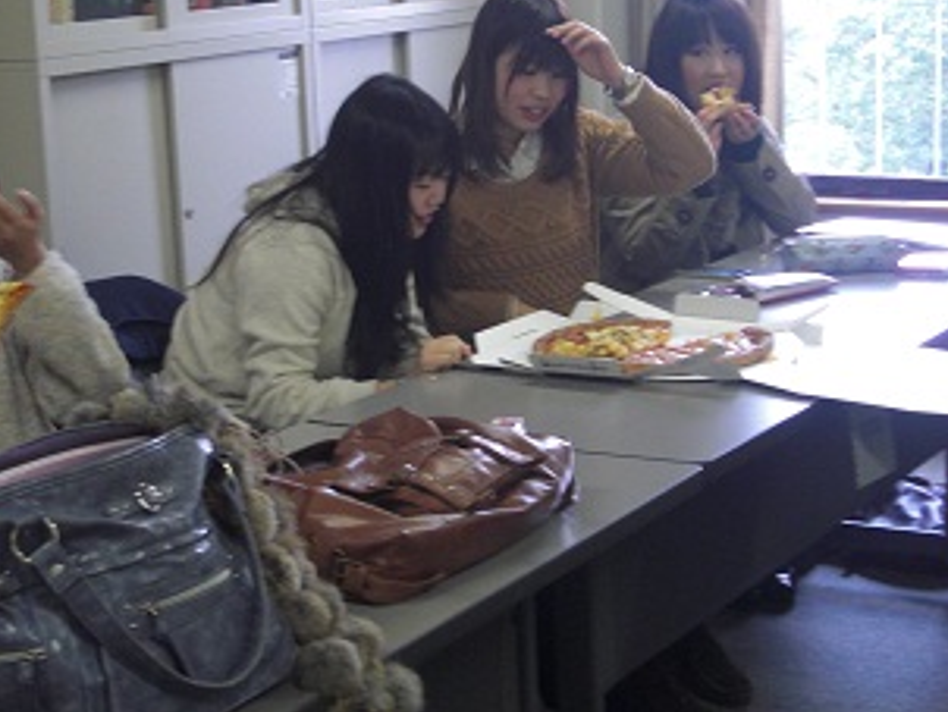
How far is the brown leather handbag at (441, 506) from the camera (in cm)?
241.2
